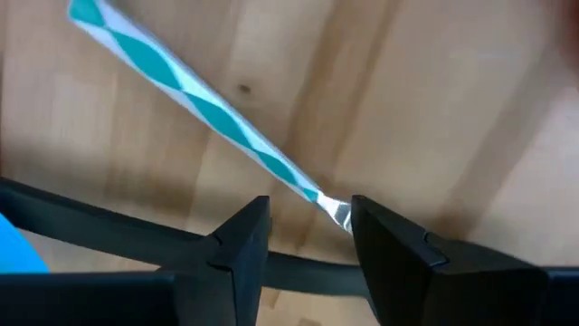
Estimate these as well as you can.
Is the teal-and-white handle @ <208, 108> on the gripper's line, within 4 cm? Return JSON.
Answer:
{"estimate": false}
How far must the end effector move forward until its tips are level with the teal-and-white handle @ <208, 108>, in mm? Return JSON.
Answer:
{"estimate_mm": 24}
